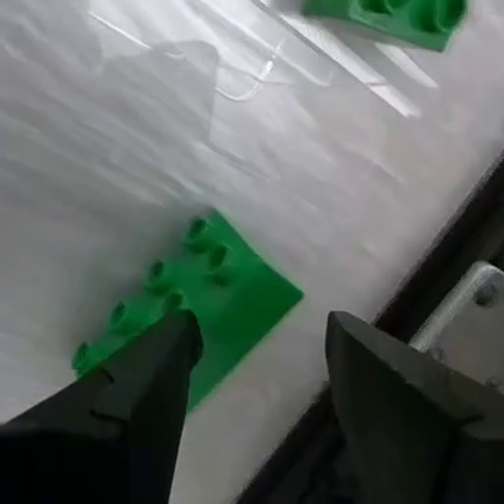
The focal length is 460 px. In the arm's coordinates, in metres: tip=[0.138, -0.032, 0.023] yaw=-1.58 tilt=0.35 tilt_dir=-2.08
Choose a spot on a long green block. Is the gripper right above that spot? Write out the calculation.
Long green block: pixel (235, 308)
Where the gripper would land: (258, 321)
Error right in the picture ≈ -0.006 m
Error up in the picture ≈ 0.004 m
Picture right, in the arm's axes = (cos(yaw), sin(yaw)) = (cos(-1.58), sin(-1.58)) = (-0.009, -1.000)
Picture up, in the arm's axes = (-sin(yaw), cos(yaw)) = (1.000, -0.009)
Move = error right × picture right + error up × picture up = -0.006 × (-0.009, -1.000) + 0.004 × (1.000, -0.009) = (0.004, 0.006) m
New position = tip + move = (0.138, -0.032) + (0.004, 0.006) = (0.142, -0.026) m
Length of the move = √(0.004² + 0.006²) = 0.007 m
Lined up (within 0.02 m)? 0.007 < 0.02, so yes
